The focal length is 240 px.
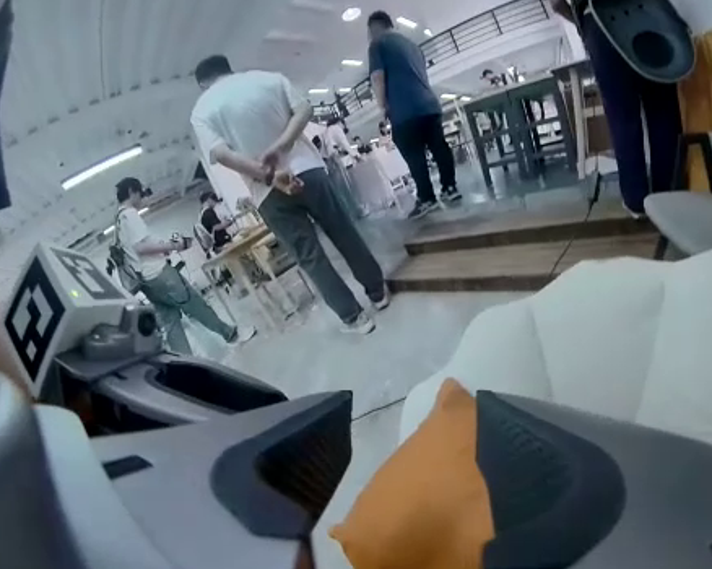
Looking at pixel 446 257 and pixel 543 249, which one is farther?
pixel 446 257

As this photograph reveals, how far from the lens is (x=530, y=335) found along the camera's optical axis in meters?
0.374

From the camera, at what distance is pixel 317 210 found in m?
1.299

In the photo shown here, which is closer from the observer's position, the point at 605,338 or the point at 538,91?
the point at 605,338

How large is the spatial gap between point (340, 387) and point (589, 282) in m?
1.079

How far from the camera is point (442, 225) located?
177.5cm

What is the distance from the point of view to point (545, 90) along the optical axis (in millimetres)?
1196

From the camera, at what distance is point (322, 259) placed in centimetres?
137.4

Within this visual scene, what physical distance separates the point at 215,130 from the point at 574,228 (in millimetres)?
1921

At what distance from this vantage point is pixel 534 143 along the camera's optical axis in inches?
62.71

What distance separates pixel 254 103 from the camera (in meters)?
1.025

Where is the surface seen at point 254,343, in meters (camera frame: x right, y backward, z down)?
(-0.867, -2.053, 0.500)

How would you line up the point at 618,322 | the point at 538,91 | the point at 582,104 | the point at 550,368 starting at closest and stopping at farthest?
the point at 618,322
the point at 550,368
the point at 582,104
the point at 538,91

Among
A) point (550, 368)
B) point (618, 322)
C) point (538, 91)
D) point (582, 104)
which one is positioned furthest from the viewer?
point (538, 91)

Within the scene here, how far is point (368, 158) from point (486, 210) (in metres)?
1.850

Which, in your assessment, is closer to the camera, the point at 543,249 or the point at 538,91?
the point at 543,249

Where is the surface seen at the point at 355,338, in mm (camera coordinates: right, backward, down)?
(-9, -1415, 315)

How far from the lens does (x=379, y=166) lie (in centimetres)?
284.4

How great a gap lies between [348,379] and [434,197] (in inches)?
62.68

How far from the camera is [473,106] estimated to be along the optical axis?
5.203ft

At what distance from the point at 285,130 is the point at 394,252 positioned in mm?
1267

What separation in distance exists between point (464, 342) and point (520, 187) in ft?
5.279

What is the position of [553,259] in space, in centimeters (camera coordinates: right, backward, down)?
(94.9, -94.2, -11.6)
